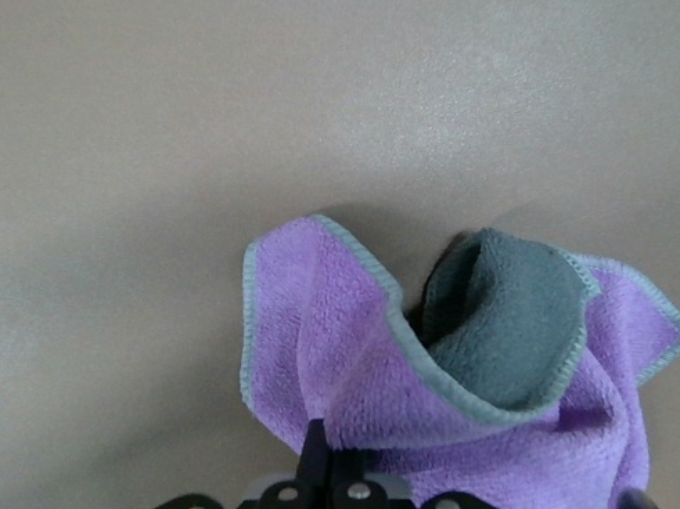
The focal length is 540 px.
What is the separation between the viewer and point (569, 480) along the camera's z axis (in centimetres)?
15.1

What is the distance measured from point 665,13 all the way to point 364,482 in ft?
0.653

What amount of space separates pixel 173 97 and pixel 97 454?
0.151 m

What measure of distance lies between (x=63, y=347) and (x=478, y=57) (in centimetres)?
20.2

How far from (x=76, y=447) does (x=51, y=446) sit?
10 millimetres

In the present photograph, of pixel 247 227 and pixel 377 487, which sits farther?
pixel 247 227

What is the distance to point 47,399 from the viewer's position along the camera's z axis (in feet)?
0.750

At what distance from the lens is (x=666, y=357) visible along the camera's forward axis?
0.210m

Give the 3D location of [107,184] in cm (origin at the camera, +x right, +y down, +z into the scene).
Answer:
(-9.0, -2.7, 21.4)

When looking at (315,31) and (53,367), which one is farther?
(53,367)

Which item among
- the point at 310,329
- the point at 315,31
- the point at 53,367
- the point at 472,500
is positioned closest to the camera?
the point at 472,500

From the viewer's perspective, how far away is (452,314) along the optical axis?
20.7cm

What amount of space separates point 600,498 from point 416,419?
69 mm

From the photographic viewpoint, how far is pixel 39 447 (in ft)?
0.762

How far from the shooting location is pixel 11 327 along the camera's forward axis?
22.4 centimetres

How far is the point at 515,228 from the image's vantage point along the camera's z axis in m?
0.209

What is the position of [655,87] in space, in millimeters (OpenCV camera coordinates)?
(122, -64, 198)

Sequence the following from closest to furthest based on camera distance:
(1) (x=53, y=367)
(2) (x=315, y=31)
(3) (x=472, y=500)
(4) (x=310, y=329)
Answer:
1. (3) (x=472, y=500)
2. (4) (x=310, y=329)
3. (2) (x=315, y=31)
4. (1) (x=53, y=367)

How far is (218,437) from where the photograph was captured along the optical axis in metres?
0.229

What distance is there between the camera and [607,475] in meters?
0.155

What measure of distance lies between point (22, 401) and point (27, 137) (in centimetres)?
10.8

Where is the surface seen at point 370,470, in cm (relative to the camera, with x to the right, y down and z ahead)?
(0.8, 5.6, 13.9)

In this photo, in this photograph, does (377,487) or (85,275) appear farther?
(85,275)
